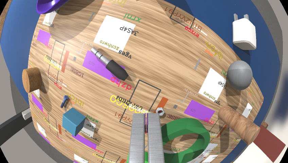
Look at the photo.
Who is nearer to the camera, the bolt @ column 64, row 101 or the ball @ column 240, row 75?
=> The ball.
Depth check: which is nearer the camera, the cylinder @ column 239, row 124 or the card @ column 204, row 154?
=> The cylinder.
Estimate the distance between the camera and the plug @ column 111, row 65. (Unit: inches)
=> ~4.0 inches.
Please tell me the depth of the surface at column 222, row 156 as seen from the camera. (Unit: inches)
=> ~6.4 inches.
